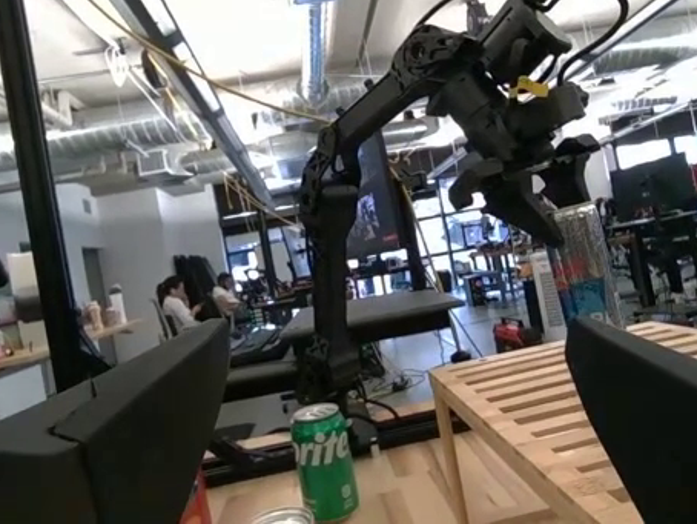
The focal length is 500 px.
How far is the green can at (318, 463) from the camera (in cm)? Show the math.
Physical size ≈ 6.1 cm
Endpoints: (297, 467), (351, 459)
Size in the image = √((351 - 297)² + (467 - 459)²) = 55 px
Depth = focal length × physical size / size in the image = 500 × 6.1 / 55 = 55.5 cm
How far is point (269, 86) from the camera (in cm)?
441.9
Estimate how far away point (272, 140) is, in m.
5.330
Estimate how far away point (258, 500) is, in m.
0.662
